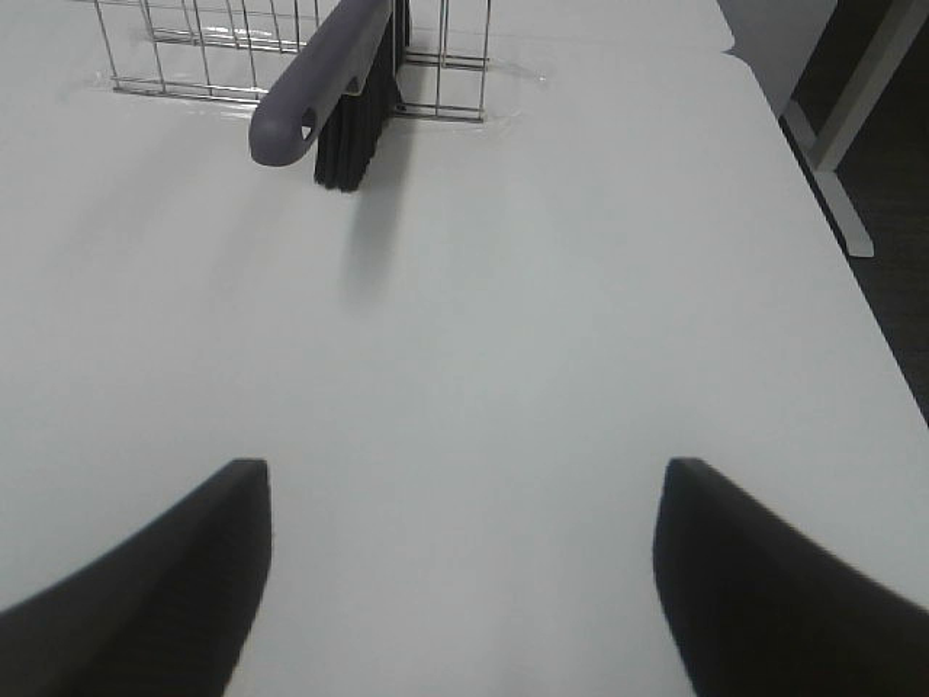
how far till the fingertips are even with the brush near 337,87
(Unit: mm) 349 mm
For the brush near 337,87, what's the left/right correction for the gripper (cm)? left: 7 cm
